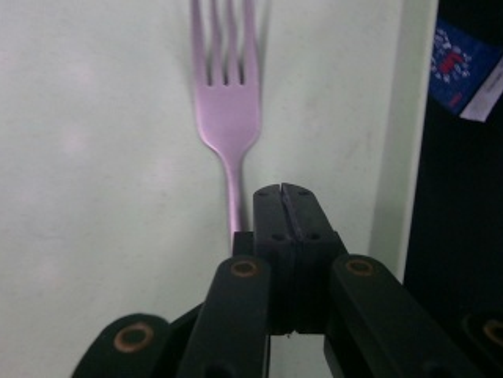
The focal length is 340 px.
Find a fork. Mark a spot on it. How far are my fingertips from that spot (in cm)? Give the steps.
Where the fingertips would meet: pixel (281, 211), depth ≈ 11.4 cm
Fork: pixel (227, 85), depth ≈ 13.0 cm
Ahead = object depth − fingertip depth = 13.0 − 11.4 = 1.6 cm
Right of the fingertips ≈ -1.9 cm
Down from the fingertips ≈ -4.7 cm
Straight-line distance = √(ahead² + right² + down²) = √(1.6² + (-1.9)² + (-4.7)²) = 5.3 cm
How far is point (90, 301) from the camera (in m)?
0.12
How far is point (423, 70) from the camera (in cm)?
12.4
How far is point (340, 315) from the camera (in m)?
0.07
